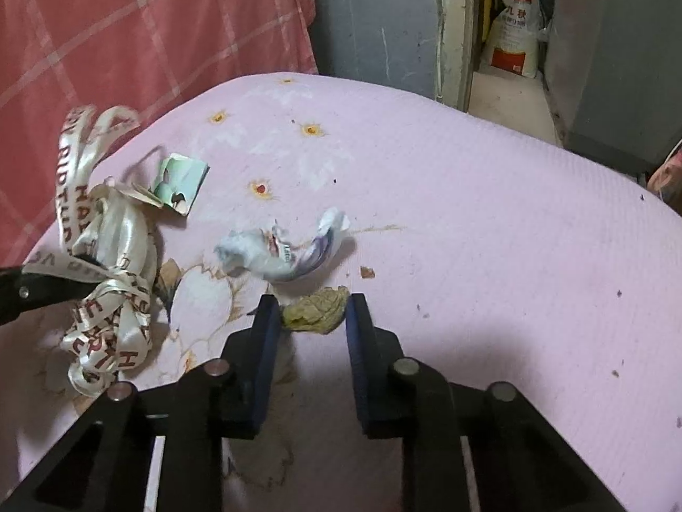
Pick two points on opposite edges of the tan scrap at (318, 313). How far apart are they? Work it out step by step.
True size ≈ 1.6 cm
Opposite edges: (310, 294), (327, 333)
Size in pixels = √((327 − 310)² + (333 − 294)²) = 43 px
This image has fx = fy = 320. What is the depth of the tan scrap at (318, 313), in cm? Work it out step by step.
Depth = focal length × true size ÷ size in pixels = 320 × 1.6 ÷ 43 = 11.9 cm
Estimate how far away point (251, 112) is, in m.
0.203
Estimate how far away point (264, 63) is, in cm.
40.2
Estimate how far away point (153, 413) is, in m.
0.062
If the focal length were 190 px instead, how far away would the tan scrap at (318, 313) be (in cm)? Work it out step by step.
Depth = focal length × true size ÷ size in pixels = 190 × 1.6 ÷ 43 = 7.1 cm
